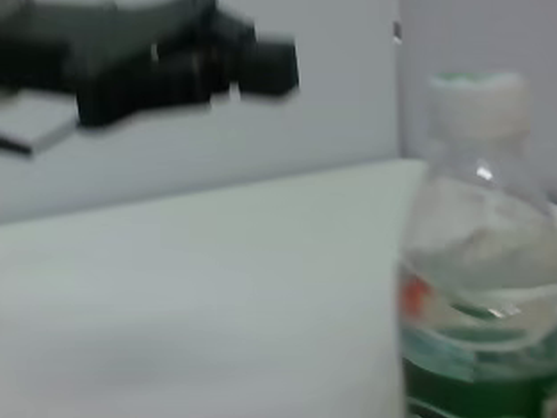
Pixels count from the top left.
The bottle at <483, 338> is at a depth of 36.4 cm.
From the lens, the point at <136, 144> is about 90.9 cm away.
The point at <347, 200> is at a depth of 88.8 cm.
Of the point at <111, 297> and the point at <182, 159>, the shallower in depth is the point at <111, 297>.
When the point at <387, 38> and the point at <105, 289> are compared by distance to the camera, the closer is the point at <105, 289>.
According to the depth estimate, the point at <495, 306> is 36.3 cm from the camera.
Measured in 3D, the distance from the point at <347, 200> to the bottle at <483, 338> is 52.7 cm.
